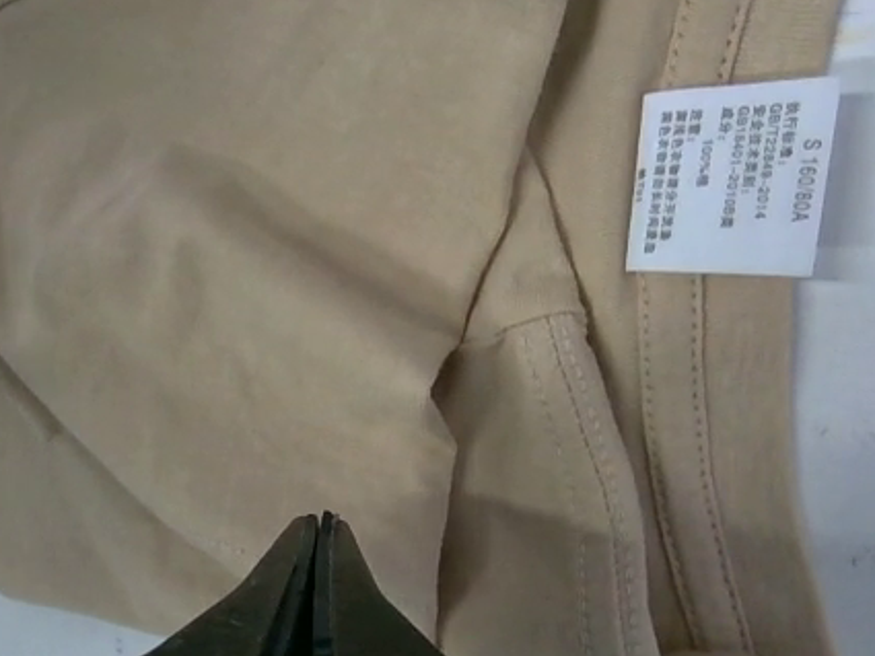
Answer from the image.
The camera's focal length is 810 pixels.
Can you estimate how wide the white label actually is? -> 3.0 cm or so.
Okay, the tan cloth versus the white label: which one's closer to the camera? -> It's the white label.
